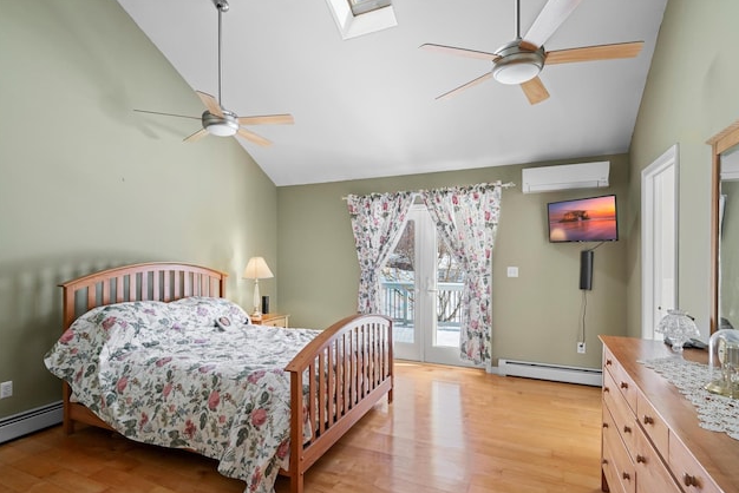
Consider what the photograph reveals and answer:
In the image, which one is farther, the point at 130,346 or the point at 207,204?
the point at 207,204

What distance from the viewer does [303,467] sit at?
6.54 feet

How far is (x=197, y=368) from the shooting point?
228 cm

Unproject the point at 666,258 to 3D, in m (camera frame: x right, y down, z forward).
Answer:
(2.39, 0.10, 2.93)

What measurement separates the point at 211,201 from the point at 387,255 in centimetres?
219

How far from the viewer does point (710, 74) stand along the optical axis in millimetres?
1941

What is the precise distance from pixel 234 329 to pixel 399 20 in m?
3.00

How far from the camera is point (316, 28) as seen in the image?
9.93 feet

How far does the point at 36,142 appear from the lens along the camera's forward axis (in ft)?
8.91

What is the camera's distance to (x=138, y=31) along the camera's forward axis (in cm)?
343

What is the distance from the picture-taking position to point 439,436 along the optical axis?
2.67 m

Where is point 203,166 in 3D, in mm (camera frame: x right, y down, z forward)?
(-1864, -895, 4098)

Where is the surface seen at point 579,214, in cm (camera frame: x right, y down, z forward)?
(214, -33, 371)

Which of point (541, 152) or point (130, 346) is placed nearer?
point (130, 346)

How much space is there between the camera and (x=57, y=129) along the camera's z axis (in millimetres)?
2842

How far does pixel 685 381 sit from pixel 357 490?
66.5 inches

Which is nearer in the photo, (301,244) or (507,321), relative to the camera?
(507,321)

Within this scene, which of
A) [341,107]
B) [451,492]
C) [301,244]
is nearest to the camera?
[451,492]

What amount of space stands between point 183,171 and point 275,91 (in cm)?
129

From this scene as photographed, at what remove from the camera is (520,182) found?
162 inches

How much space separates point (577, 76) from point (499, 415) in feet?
9.59

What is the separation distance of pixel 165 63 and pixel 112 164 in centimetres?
123

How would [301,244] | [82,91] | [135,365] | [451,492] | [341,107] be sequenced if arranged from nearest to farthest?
[451,492], [135,365], [82,91], [341,107], [301,244]
